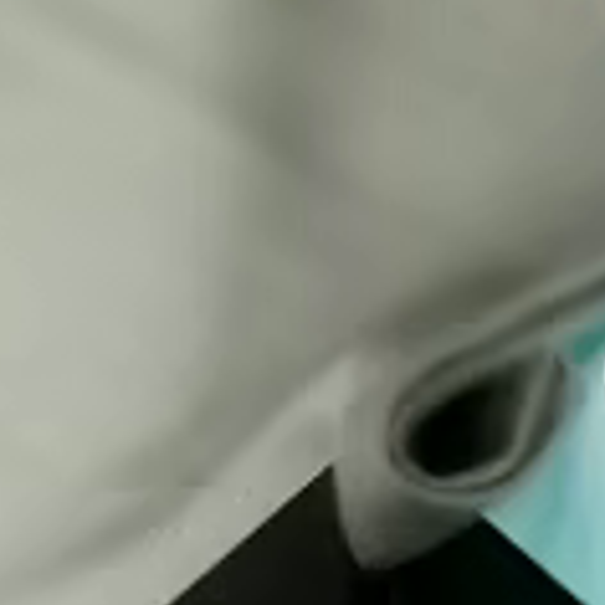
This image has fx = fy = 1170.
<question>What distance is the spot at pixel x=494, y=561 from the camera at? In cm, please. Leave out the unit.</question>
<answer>12.5</answer>
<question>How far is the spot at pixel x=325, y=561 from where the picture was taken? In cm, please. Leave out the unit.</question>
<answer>12.7</answer>
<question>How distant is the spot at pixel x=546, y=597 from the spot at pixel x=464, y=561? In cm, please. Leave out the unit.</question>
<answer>1.2</answer>
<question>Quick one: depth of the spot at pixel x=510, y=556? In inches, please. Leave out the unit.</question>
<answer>5.0</answer>
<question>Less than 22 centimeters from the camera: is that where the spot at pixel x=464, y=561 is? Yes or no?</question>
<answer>yes</answer>
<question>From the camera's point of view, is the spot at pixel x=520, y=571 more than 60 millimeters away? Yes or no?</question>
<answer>yes</answer>
